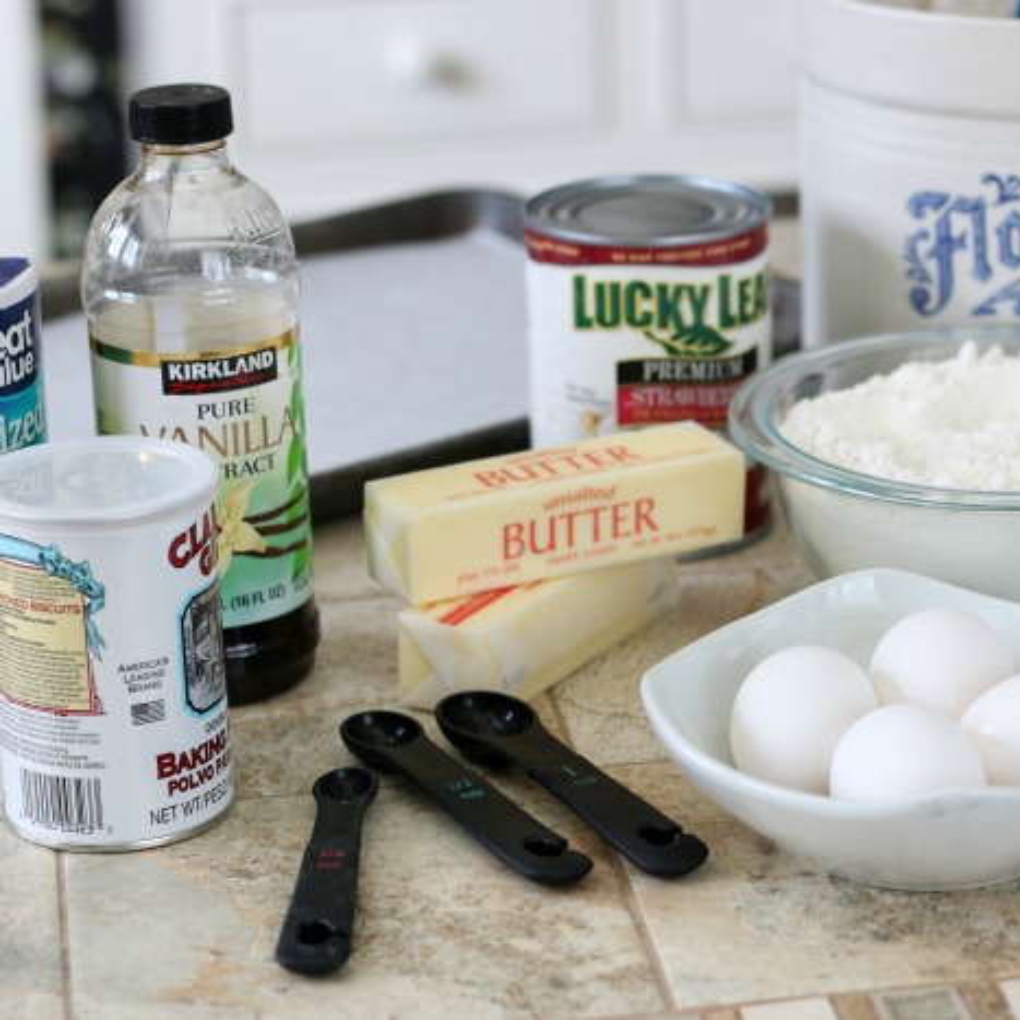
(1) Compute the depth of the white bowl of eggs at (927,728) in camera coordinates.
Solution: ~84.7 cm
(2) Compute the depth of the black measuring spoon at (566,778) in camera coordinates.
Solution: ~91.5 cm
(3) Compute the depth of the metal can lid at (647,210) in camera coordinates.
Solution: ~108.6 cm
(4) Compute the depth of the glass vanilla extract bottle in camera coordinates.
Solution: ~93.1 cm
